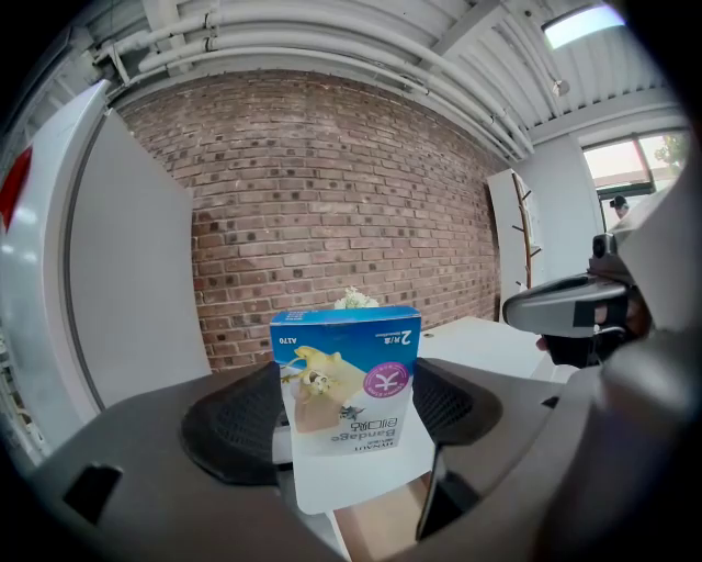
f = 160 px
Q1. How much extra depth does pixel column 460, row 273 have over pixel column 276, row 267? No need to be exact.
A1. Roughly 38 centimeters.

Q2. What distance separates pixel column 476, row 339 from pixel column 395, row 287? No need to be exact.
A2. Roughly 51 centimeters.

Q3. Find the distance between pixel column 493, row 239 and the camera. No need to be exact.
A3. Roughly 121 centimeters.

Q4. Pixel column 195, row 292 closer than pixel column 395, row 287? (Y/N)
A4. Y.

